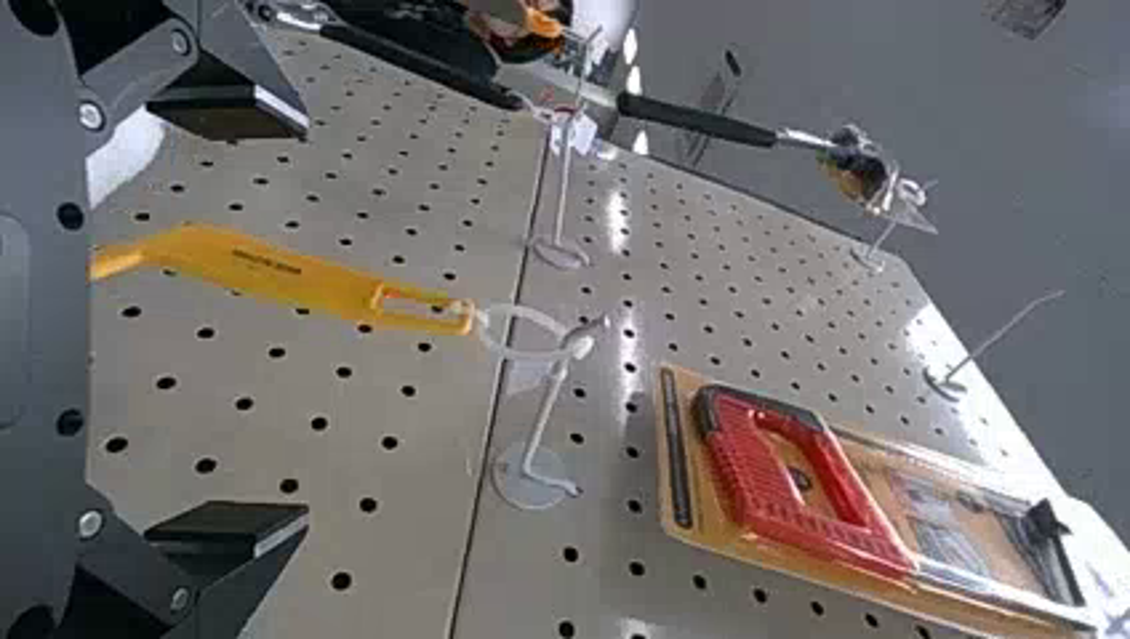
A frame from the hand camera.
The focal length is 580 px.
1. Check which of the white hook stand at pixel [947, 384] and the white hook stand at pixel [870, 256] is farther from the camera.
The white hook stand at pixel [870, 256].
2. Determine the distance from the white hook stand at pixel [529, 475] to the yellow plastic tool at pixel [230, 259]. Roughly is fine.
Approx. 6 inches.
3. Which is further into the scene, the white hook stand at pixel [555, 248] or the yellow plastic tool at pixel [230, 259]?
The white hook stand.
